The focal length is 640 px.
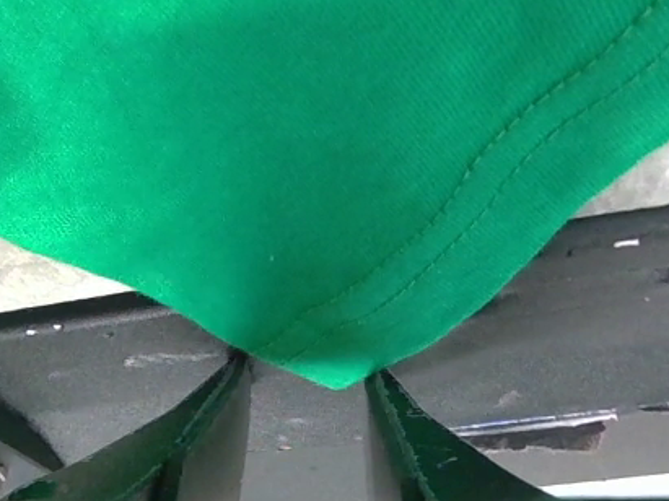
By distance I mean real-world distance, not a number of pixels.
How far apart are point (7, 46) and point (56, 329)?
70mm

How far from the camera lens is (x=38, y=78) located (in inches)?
3.43

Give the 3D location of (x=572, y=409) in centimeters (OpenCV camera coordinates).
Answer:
(6.0, 4.0, 15.7)

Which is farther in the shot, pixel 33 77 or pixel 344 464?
pixel 344 464

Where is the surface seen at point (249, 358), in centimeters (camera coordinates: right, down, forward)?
(-1.9, 2.4, 14.2)

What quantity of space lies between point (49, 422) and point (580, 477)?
6.26 inches

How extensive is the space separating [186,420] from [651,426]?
0.13 meters

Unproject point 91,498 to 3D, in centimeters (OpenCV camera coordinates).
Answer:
(-2.7, 2.7, 6.7)

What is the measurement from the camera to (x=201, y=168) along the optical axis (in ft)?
0.32

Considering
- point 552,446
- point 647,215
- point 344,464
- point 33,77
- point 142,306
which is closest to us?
point 33,77

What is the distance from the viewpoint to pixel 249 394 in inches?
5.75

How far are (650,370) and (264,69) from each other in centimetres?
11.3

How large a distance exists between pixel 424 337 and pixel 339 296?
2.0 cm

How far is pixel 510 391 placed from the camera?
0.15 meters

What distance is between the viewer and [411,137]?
3.66 inches

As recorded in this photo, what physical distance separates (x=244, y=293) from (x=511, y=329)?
0.06 metres

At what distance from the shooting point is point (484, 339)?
0.14 metres

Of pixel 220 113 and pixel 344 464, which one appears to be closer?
pixel 220 113

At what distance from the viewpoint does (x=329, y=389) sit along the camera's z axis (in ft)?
0.49

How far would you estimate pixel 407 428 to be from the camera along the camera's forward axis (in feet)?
0.32

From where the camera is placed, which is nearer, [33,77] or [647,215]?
[33,77]

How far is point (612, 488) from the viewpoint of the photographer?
0.20 meters

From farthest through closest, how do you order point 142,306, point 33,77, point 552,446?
1. point 552,446
2. point 142,306
3. point 33,77
